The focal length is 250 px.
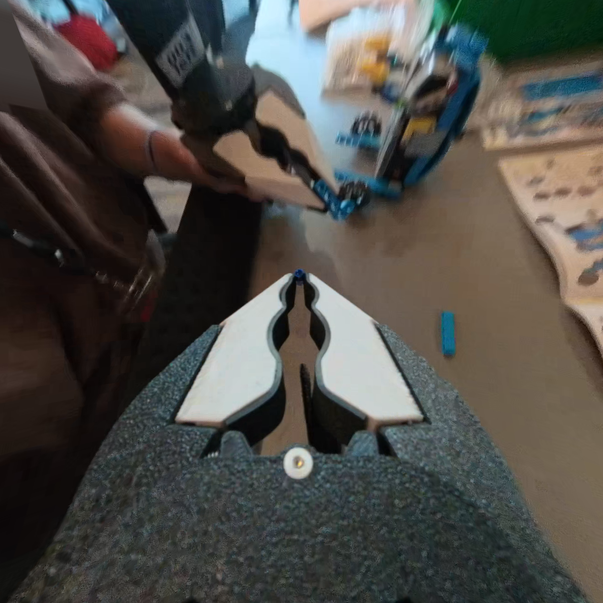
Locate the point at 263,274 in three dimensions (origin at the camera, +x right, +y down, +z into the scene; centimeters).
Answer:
(-4.3, -3.1, 28.8)

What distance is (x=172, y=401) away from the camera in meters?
0.068

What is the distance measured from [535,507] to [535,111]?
438 mm

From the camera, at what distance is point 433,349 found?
0.745ft

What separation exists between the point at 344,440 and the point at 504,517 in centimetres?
3.7

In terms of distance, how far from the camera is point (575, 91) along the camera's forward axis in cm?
32.8

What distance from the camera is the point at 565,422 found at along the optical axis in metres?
0.191

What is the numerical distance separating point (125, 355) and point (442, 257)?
0.381 meters

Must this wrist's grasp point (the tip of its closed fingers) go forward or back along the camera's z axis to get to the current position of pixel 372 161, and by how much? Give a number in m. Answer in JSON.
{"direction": "forward", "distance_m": 0.181}

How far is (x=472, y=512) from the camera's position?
4.5cm

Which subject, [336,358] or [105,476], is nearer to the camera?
[105,476]

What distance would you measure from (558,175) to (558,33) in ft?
0.787

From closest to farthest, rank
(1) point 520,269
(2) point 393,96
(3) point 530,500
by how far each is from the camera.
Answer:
(3) point 530,500 → (2) point 393,96 → (1) point 520,269

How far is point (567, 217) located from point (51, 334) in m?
0.505

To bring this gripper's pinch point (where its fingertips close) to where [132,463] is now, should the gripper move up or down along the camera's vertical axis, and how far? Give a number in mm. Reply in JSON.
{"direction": "down", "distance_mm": 50}

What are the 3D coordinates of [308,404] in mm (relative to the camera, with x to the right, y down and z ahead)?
(6, 91, 222)

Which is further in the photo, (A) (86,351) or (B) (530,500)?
(A) (86,351)

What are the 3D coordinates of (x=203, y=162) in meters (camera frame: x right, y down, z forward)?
(-0.077, -0.108, 0.197)

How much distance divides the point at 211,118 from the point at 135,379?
233 millimetres

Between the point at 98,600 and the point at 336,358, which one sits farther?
the point at 336,358

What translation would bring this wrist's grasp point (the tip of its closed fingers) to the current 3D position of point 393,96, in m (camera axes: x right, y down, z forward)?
(0.077, -0.155, 0.058)

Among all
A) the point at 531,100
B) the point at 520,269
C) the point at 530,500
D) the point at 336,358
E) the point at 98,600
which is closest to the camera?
the point at 98,600

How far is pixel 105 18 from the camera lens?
263.7 cm

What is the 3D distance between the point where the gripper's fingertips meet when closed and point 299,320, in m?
0.111

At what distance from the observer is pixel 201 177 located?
0.930ft

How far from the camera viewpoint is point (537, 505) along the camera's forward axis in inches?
6.85

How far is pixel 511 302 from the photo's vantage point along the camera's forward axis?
9.19 inches
